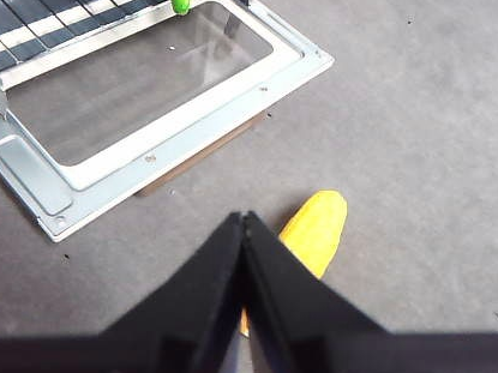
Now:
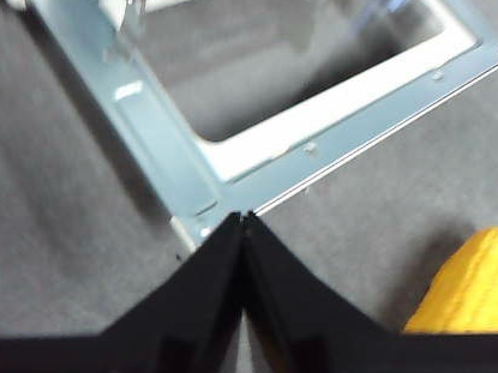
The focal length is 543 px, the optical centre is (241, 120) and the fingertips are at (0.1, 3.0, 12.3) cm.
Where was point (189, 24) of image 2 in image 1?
[72, 86]
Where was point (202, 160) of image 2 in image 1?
[62, 178]
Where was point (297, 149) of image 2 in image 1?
[138, 159]
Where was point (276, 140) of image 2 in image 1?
[123, 156]
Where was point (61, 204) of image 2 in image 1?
out of view
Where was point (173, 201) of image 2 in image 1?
[37, 209]
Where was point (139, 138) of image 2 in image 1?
[12, 171]
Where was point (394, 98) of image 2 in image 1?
[225, 110]
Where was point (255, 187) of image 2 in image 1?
[103, 190]
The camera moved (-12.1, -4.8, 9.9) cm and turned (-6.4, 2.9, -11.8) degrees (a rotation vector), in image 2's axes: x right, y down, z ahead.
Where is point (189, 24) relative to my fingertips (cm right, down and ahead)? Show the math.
In image 1: (72, 86)
Lens distortion: small
Corrected for the turn = (72, 86) rotated by (6.4, -2.9, 11.8) degrees = (56, -14)
Parallax in x = 56 - 189 = -133 px
Pixels from centre = 56 - 241 = -185 px
Depth = (focal length × move right - pixels from centre × move ahead) / parallax = (543 × (-12.1) - (-185) × 9.9) / (-133) = (-6570.3 - (-1831.5)) / (-133) = -4738.8 / (-133) = 35.6 cm
Right of the camera = (x - centre x) × depth / focal length = (189 - 241) × 35.6 / 543 = -3.4 cm
Down from the camera = (y - centre y) × depth / focal length = (24 - 120) × 35.6 / 543 = -6.3 cm
Offset = (right, down, depth) - fingertips = (-3.4, -6.3, 35.6) - (0.1, 3.0, 12.3) = (-3.5, -9.3, 23.3) cm
Between the fingers? no
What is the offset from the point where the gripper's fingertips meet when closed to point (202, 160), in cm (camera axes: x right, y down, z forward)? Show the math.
In image 1: (62, 178)
Lens distortion: small
Corrected for the turn = (62, 178) rotated by (6.4, -2.9, 11.8) degrees = (30, 77)
Parallax in x = 30 - 202 = -172 px
Pixels from centre = 30 - 241 = -211 px
Depth = (focal length × move right - pixels from centre × move ahead) / parallax = (543 × (-12.1) - (-211) × 9.9) / (-172) = (-6570.3 - (-2088.9)) / (-172) = -4481.4 / (-172) = 26.1 cm
Right of the camera = (x - centre x) × depth / focal length = (202 - 241) × 26.1 / 543 = -1.9 cm
Down from the camera = (y - centre y) × depth / focal length = (160 - 120) × 26.1 / 543 = 1.9 cm
Offset = (right, down, depth) - fingertips = (-1.9, 1.9, 26.1) - (0.1, 3.0, 12.3) = (-2.0, -1.1, 13.8) cm
Between the fingers? no
